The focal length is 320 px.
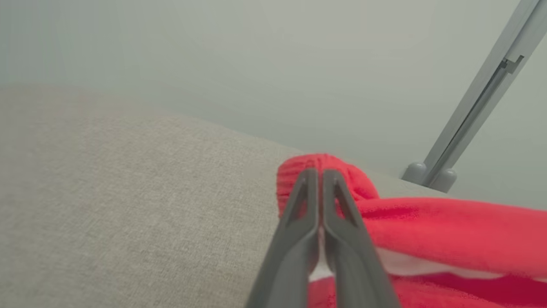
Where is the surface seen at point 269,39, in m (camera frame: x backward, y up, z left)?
(-0.545, 0.195, 0.004)

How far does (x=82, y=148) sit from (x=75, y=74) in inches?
17.62

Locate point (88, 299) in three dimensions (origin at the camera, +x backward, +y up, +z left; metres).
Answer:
(-0.171, -0.073, 0.092)

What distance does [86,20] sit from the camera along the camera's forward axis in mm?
579

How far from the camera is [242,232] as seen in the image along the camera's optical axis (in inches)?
8.83

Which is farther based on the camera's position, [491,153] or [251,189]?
[491,153]

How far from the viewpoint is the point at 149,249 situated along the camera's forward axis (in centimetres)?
20.1

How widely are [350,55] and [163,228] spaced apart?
439 millimetres

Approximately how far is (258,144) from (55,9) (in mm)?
483

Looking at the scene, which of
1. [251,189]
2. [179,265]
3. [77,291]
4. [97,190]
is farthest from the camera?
[251,189]

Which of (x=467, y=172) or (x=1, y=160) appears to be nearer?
(x=1, y=160)

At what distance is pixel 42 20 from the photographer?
0.59 metres

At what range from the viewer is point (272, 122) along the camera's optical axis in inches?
24.63

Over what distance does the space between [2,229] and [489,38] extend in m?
0.64

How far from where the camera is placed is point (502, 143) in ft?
1.90

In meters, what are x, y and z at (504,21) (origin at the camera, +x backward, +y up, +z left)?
(-0.469, 0.224, -0.386)

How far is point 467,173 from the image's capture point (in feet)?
2.06

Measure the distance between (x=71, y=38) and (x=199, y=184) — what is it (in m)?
0.51

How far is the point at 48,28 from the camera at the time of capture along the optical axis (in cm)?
59.7

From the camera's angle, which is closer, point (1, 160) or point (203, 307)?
point (203, 307)

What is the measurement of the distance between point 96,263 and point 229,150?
15.1cm

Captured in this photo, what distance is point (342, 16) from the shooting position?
507 millimetres

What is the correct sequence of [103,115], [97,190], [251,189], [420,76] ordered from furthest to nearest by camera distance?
[420,76], [103,115], [251,189], [97,190]
